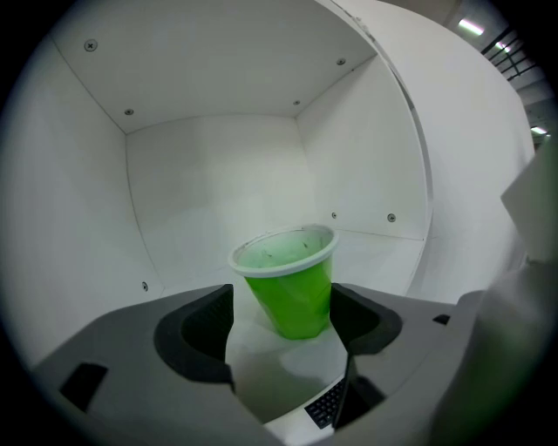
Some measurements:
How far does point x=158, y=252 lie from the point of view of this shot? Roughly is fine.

18 centimetres

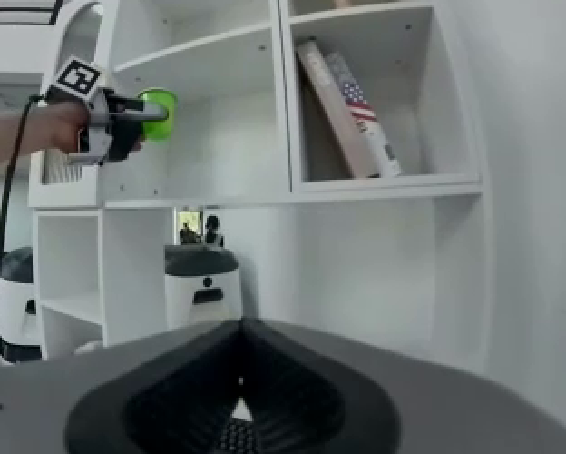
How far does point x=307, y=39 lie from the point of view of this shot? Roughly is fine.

44 centimetres

